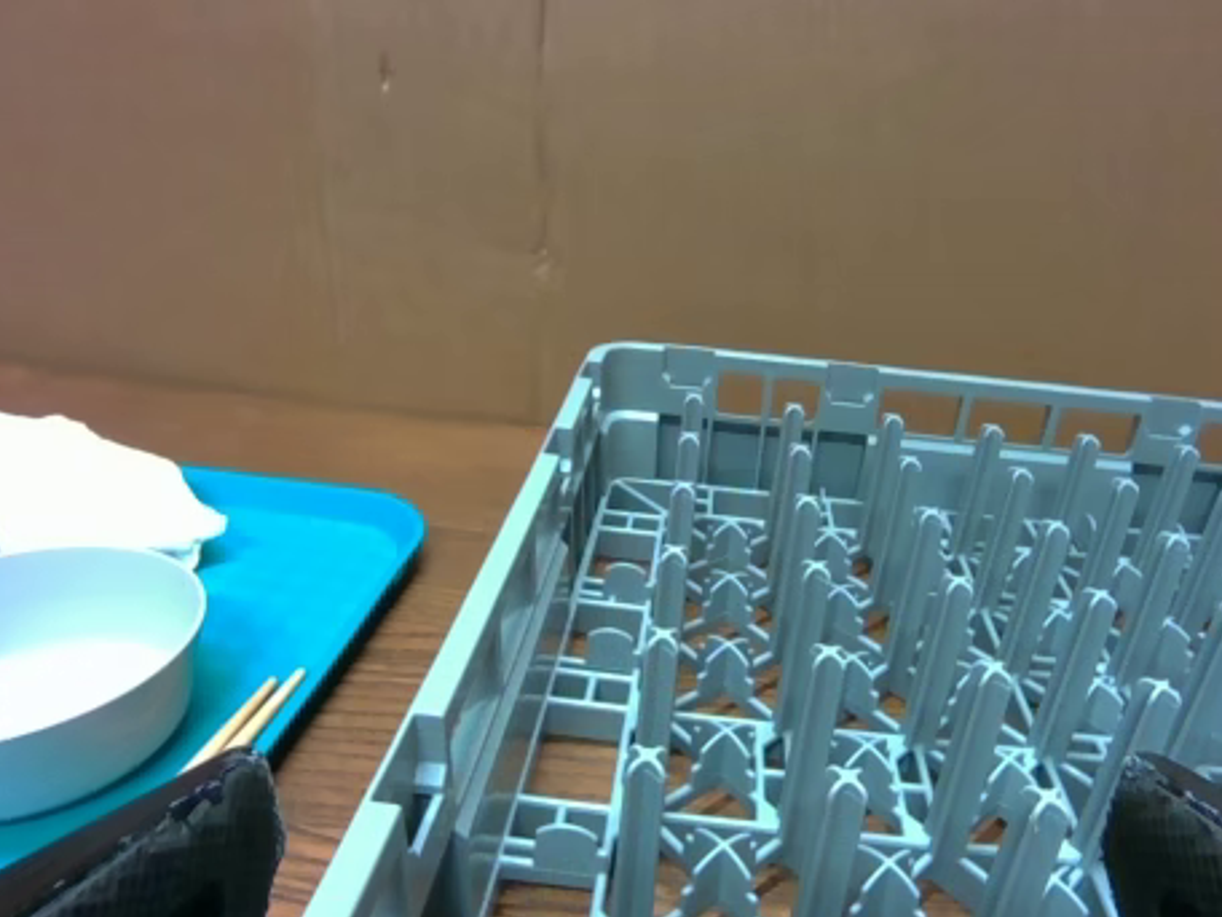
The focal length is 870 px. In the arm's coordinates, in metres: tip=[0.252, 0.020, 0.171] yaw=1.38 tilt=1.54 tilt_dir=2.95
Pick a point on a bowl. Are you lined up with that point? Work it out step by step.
Bowl: pixel (14, 660)
Going straight down, the gripper lands: below the image
Error right in the image ≈ -0.258 m
Error up in the image ≈ 0.204 m
Image right, in the arm's axes = (cos(yaw), sin(yaw)) = (cos(1.38), sin(1.38)) = (0.190, 0.982)
Image up, in the arm's axes = (-sin(yaw), cos(yaw)) = (-0.982, 0.190)
Move = error right × image right + error up × image up = -0.258 × (0.190, 0.982) + 0.204 × (-0.982, 0.190) = (-0.249, -0.215) m
Goal = tip + move = (0.252, 0.020) + (-0.249, -0.215) = (0.003, -0.195) m
Distance to move = √((-0.249)² + (-0.215)²) = 0.329 m
Lined up (within 0.02 m)? 0.329 ≥ 0.02, so no
